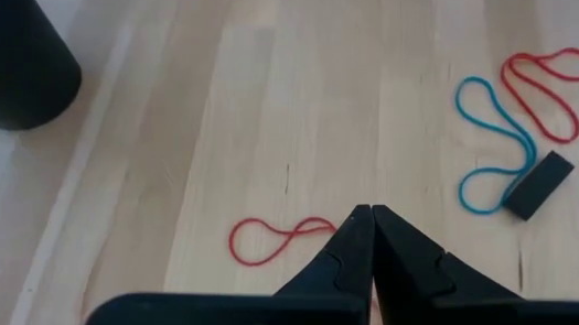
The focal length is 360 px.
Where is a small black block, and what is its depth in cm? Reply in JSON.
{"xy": [547, 175], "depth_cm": 25.3}
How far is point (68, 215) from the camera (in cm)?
25.5
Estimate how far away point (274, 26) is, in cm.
32.0
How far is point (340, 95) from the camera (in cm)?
29.2
